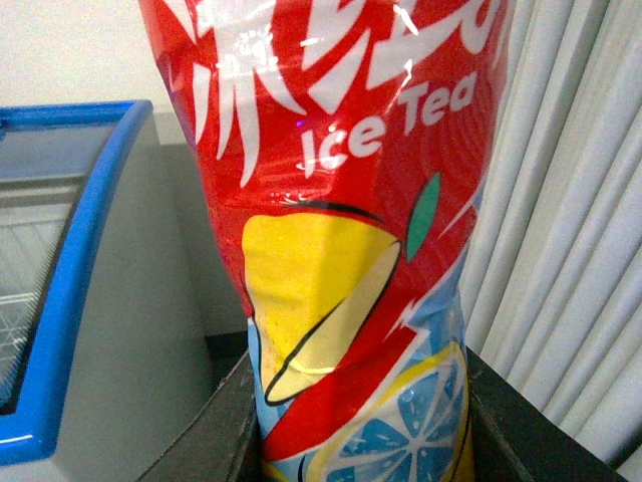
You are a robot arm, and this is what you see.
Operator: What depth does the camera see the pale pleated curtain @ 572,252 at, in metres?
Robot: 0.367
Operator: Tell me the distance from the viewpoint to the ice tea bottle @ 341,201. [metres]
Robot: 0.057
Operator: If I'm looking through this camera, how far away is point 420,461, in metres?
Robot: 0.065
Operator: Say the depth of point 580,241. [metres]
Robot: 0.355
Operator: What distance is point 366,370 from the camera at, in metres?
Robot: 0.061
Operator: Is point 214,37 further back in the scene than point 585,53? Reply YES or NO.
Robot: NO
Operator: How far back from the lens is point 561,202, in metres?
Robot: 0.366
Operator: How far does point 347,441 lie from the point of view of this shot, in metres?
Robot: 0.062
